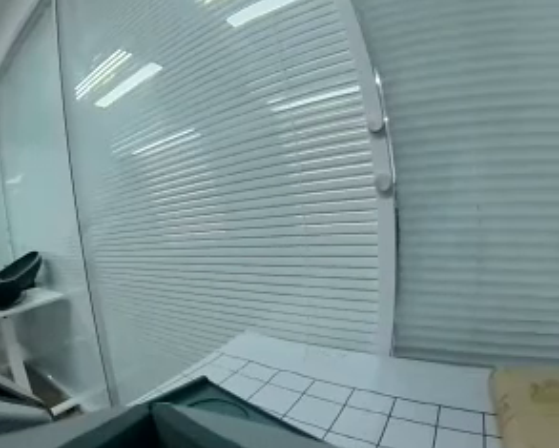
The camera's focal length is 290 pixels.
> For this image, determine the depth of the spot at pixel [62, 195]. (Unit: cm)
103.2 cm
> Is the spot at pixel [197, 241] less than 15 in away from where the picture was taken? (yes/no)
no
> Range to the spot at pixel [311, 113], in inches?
23.8 in
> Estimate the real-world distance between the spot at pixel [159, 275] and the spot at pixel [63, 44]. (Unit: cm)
113.3 cm
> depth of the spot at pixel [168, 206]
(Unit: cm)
78.1 cm
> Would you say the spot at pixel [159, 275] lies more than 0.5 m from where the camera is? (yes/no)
yes
